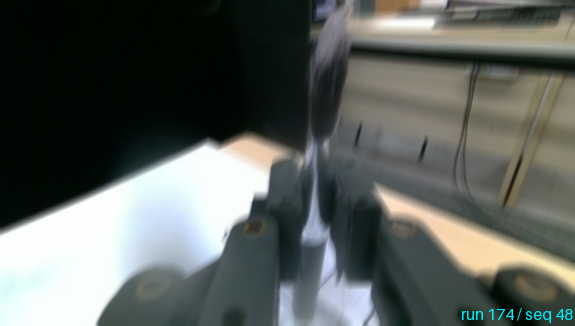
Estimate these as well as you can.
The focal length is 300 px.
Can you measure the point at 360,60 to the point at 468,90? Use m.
0.50
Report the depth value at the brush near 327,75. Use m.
0.07
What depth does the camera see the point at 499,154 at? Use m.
1.24
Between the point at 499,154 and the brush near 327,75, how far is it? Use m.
1.47
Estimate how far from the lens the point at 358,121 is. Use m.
1.62
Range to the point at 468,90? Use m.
1.19
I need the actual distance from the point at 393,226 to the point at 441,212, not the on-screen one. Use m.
1.47
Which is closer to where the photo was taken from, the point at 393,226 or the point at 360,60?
point at 393,226
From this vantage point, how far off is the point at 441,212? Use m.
1.35
